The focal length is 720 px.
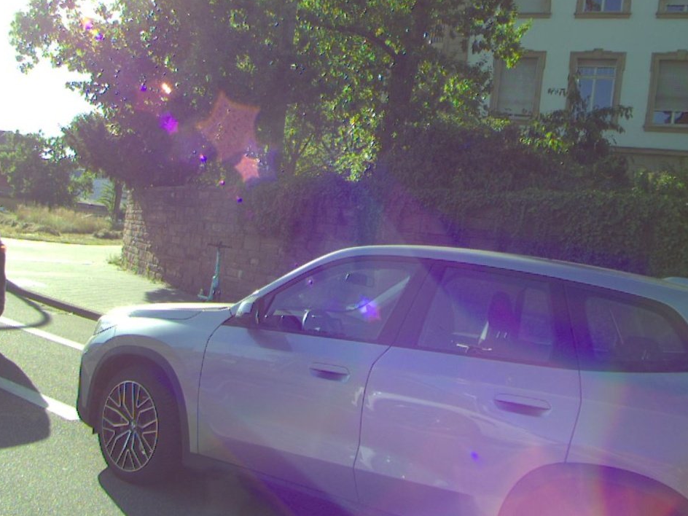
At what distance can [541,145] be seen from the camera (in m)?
11.4

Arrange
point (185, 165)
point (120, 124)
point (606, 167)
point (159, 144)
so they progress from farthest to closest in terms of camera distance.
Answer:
point (185, 165)
point (159, 144)
point (120, 124)
point (606, 167)

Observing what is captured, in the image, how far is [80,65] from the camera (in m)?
18.3

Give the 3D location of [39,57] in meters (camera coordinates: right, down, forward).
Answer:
(-6.65, -4.22, 15.10)

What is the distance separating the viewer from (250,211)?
14425mm

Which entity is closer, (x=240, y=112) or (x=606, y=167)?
(x=606, y=167)

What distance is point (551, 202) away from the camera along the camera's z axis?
1026cm

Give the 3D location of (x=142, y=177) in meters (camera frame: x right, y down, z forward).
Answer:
(-5.61, -2.16, 19.45)

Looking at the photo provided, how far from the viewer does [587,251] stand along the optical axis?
32.6ft

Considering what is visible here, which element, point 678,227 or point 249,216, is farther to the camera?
point 249,216

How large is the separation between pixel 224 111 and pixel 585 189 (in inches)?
343

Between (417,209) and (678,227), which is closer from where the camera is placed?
(678,227)

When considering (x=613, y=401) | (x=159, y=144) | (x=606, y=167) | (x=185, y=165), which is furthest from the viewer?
(x=185, y=165)

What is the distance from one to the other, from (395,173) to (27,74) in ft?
27.0

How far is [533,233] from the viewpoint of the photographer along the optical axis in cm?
1053

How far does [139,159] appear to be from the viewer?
18.8 m

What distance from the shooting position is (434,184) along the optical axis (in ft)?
38.3

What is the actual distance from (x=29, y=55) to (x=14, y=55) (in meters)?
0.38

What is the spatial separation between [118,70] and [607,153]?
12909 millimetres

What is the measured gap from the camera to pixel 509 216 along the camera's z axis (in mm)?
10669

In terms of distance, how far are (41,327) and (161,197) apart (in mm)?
8789

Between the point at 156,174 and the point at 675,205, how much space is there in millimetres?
13458

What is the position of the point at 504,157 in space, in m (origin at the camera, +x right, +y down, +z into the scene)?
(2.47, -1.51, 11.47)
